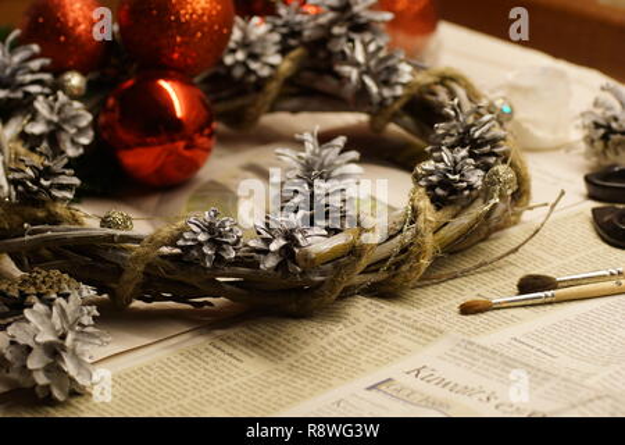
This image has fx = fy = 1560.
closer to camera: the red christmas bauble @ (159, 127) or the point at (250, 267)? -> the point at (250, 267)
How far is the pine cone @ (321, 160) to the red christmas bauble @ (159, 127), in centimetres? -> approx. 9.6cm
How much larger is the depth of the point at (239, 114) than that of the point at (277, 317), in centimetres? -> approx. 17.4cm
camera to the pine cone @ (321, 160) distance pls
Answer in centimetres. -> approx. 74.9cm
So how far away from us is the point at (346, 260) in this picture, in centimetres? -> approx. 68.7cm
